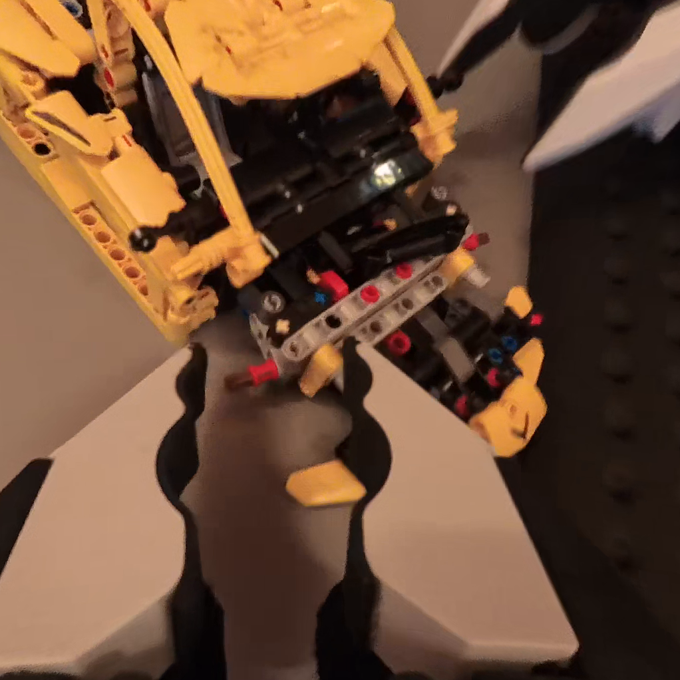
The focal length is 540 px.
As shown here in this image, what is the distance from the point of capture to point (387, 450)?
0.317ft

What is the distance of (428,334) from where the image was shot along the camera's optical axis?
172 millimetres

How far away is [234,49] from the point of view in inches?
5.52

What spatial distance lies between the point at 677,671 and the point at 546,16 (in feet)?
0.759

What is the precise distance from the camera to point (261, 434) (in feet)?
0.550

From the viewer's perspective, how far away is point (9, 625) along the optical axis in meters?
0.058

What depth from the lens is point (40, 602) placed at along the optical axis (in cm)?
6.1

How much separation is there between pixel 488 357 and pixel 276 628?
0.342 ft

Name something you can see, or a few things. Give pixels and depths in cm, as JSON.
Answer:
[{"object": "lego model", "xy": [196, 117], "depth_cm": 13.4}]

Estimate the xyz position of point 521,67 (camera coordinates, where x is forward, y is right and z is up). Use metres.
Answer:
(0.302, 0.088, 0.134)

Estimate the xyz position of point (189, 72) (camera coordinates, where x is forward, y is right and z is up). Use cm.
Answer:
(13.4, -3.8, 6.3)

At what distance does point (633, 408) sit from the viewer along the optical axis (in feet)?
0.637

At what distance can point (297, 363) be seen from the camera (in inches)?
6.01
